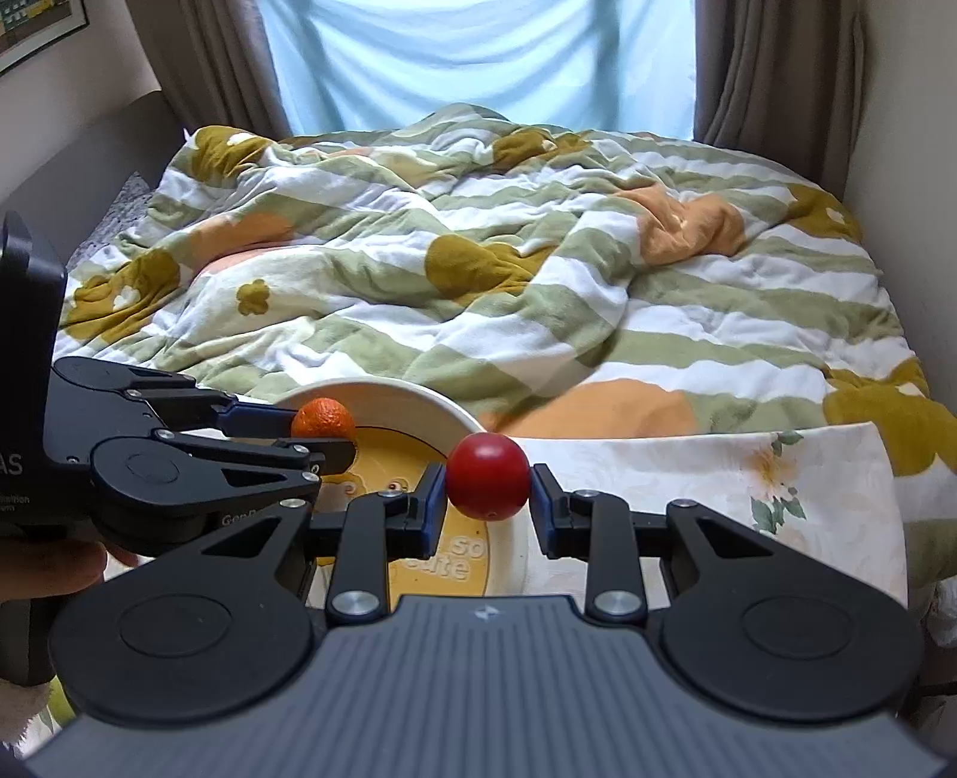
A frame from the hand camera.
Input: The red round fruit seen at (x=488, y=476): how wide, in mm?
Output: 26 mm
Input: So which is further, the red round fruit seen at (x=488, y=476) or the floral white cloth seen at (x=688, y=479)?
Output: the floral white cloth
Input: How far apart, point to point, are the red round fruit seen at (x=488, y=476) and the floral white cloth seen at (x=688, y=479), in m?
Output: 0.154 m
